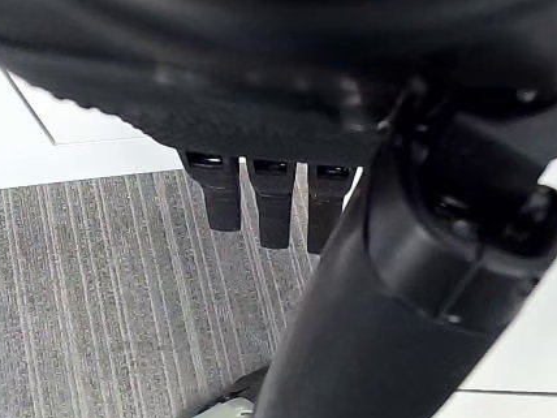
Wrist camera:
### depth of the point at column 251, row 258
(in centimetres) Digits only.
64.7

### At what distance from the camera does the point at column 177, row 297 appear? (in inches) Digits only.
24.3

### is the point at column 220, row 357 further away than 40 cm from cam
Yes

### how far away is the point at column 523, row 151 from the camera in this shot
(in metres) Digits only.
0.046

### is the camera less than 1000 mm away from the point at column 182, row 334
Yes

